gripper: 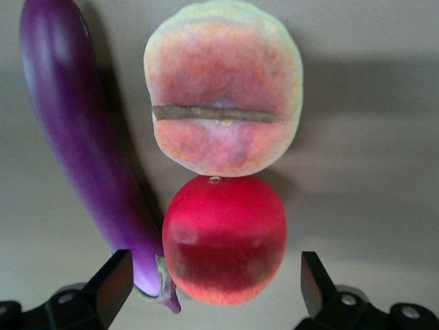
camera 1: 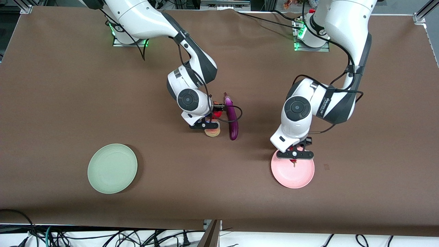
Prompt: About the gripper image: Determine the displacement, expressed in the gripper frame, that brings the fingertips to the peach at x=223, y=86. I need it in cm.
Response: 0.4 centimetres right, 9.2 centimetres up and 4.1 centimetres back to get there.

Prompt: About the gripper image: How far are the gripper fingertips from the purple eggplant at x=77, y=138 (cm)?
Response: Approximately 11.0 centimetres.

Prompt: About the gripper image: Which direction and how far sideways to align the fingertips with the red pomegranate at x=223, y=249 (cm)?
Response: Best guess: 0.3 centimetres right.

